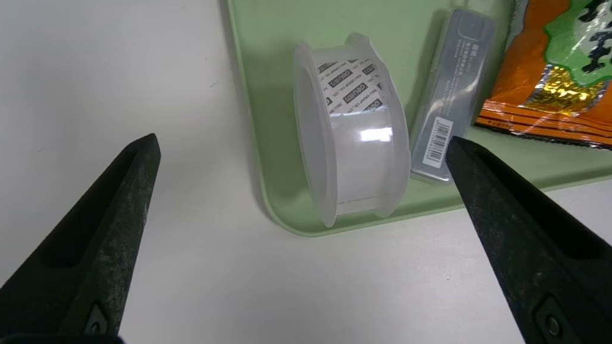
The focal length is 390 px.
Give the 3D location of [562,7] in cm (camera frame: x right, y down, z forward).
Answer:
(16.5, -10.7, 25.8)

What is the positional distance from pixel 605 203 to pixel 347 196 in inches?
9.12

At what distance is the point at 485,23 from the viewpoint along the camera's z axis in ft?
0.922

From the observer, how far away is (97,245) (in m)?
0.075

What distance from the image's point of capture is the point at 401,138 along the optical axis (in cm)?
18.5

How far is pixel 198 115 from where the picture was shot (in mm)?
273

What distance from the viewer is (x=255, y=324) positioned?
272 millimetres

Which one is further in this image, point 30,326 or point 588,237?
point 588,237

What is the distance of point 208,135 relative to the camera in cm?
27.4

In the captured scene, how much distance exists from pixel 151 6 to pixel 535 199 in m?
0.275

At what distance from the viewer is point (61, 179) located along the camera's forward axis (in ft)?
0.856

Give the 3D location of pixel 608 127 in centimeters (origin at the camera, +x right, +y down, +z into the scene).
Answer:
(20.6, -3.1, 27.7)

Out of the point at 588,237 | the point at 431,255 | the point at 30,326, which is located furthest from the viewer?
the point at 431,255

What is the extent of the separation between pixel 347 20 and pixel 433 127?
10.0 centimetres

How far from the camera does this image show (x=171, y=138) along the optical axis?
27.1cm

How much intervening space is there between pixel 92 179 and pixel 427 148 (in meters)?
0.237

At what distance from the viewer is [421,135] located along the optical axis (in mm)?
273

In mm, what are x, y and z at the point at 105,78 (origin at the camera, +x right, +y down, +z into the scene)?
(-146, -68, 267)

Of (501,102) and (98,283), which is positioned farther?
(501,102)

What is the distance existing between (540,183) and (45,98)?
0.366 metres

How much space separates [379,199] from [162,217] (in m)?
0.157

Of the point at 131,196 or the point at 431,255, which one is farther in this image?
the point at 431,255

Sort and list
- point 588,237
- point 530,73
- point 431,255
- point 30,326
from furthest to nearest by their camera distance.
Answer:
point 431,255 → point 530,73 → point 588,237 → point 30,326
